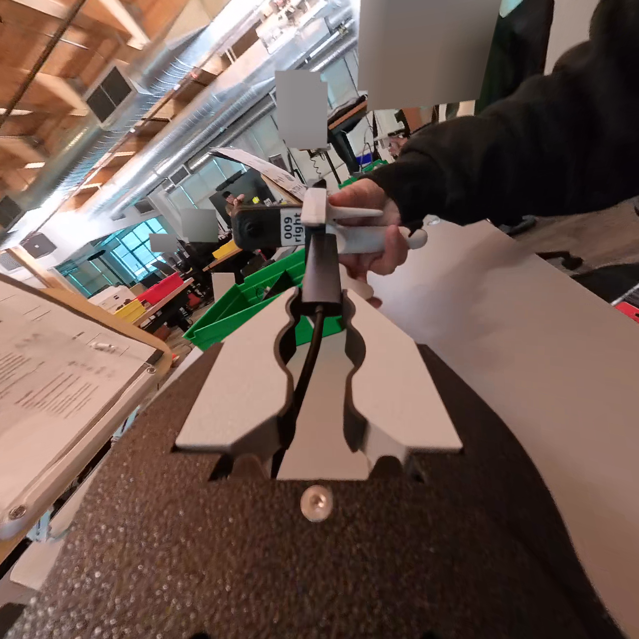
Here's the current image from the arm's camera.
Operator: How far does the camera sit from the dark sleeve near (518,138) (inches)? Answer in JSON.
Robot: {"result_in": 10.7}
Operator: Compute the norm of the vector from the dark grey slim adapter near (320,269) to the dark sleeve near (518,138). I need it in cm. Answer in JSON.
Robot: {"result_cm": 28.2}
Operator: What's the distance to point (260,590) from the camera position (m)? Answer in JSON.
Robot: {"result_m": 0.040}
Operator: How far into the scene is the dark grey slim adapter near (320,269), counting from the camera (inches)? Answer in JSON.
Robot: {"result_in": 5.8}
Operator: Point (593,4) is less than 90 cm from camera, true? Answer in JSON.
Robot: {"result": false}
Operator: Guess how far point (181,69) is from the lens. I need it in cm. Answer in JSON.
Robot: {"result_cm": 304.2}
